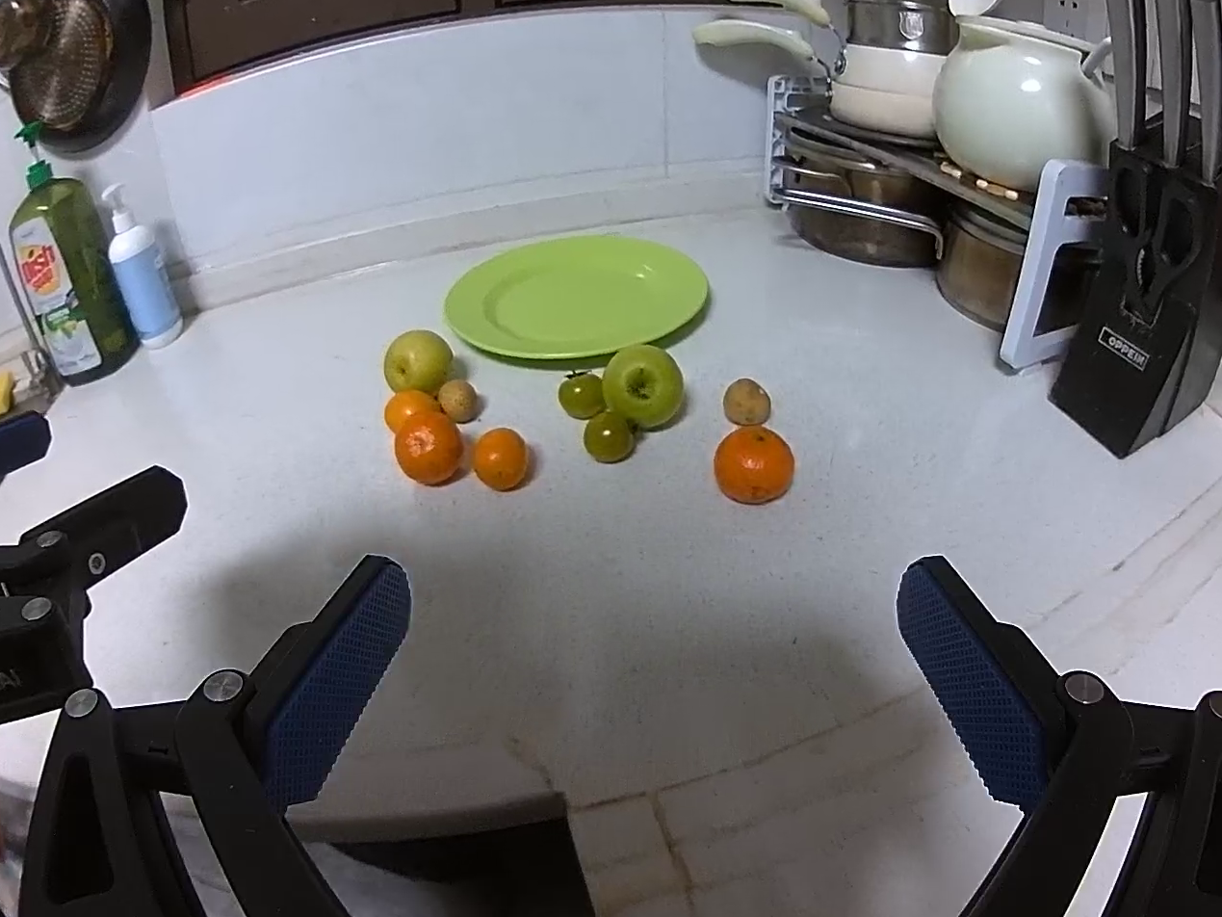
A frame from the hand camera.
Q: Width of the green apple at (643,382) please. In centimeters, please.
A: 4.8 centimeters.
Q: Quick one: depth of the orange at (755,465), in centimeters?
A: 29.8 centimeters.
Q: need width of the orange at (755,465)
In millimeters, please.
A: 42 millimeters.
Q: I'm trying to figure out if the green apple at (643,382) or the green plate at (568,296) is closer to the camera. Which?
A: The green apple.
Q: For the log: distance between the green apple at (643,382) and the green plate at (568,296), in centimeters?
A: 19.0 centimeters.
